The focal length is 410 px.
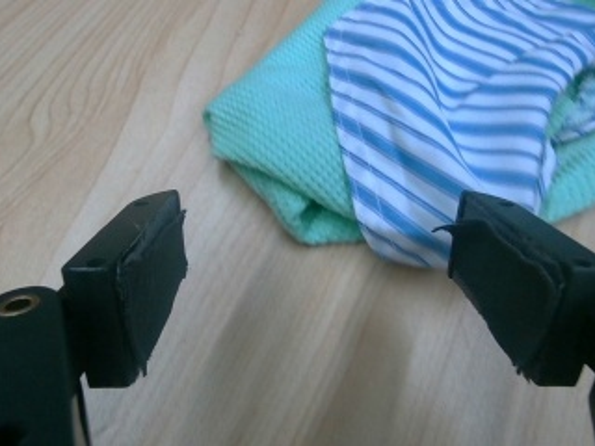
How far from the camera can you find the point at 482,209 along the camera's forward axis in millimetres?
89

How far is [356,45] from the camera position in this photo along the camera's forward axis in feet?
0.432

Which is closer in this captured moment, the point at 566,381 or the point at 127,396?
the point at 566,381

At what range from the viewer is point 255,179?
0.441ft

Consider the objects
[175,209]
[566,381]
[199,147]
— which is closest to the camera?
[566,381]

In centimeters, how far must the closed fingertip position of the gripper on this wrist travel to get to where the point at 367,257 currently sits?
2.8

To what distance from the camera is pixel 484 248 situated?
87mm

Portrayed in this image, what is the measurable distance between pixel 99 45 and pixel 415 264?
162mm

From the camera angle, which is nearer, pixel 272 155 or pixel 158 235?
pixel 158 235

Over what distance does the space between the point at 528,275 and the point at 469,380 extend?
0.057 m

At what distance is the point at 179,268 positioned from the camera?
0.102 metres

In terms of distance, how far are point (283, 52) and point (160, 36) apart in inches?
2.63

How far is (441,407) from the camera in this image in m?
0.114

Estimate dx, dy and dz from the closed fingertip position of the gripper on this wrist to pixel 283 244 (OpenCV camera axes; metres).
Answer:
(-0.013, 0.005, 0.023)

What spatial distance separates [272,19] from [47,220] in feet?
0.418

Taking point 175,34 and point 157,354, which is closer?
point 157,354

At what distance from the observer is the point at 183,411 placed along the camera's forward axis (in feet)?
0.368

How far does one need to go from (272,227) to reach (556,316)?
8.8 cm

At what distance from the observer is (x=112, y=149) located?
5.94 inches

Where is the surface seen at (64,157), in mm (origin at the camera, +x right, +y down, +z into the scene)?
(-88, -25, 149)

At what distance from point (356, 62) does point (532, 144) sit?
2.22 inches

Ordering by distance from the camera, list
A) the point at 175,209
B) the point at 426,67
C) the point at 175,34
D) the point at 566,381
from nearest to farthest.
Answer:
1. the point at 566,381
2. the point at 175,209
3. the point at 426,67
4. the point at 175,34

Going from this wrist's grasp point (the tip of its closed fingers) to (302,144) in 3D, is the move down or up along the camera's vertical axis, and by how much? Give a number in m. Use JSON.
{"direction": "up", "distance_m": 0.027}

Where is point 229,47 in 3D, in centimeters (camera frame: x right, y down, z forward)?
(-3.0, -7.7, 17.5)

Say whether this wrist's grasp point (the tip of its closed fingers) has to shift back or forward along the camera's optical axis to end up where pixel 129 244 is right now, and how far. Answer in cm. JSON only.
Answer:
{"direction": "back", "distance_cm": 3.4}

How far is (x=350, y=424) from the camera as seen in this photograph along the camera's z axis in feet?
0.367

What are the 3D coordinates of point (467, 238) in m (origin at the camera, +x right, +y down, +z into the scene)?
(0.038, 0.004, 0.092)
